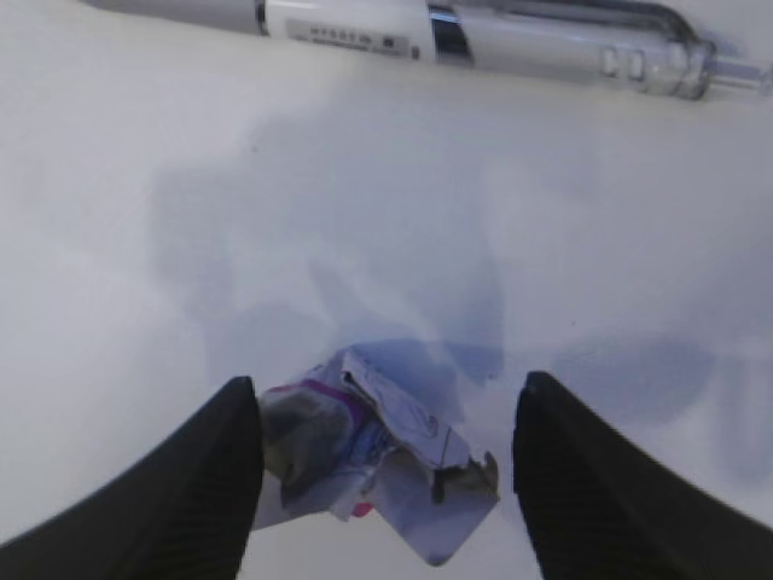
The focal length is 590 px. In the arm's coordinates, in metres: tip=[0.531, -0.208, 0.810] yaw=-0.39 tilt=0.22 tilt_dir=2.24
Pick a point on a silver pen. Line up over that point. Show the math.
Silver pen: pixel (640, 47)
Spot straight below the gripper: (383, 391)
Gap right in the image ≈ 0.045 m
Gap up in the image ≈ 0.067 m
Image right, in the arm's axes = (cos(yaw), sin(yaw)) = (cos(-0.39), sin(-0.39)) = (0.925, -0.380)
Image up, in the arm's axes = (-sin(yaw), cos(yaw)) = (0.380, 0.925)
Move = gap right × image right + gap up × image up = 0.045 × (0.925, -0.380) + 0.067 × (0.380, 0.925) = (0.067, 0.045) m
Target = tip + move = (0.531, -0.208) + (0.067, 0.045) = (0.598, -0.163) m
Length of the move = √(0.067² + 0.045²) = 0.081 m
Lined up already (within 0.02 m)? 0.081 ≥ 0.02, so no
